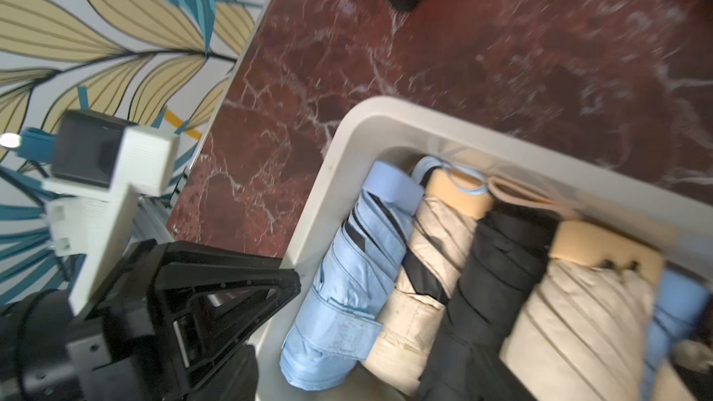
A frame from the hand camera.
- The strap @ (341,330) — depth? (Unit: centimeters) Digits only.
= 21.2
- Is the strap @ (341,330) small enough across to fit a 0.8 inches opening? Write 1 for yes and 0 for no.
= 0
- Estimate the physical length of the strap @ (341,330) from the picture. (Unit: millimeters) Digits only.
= 60
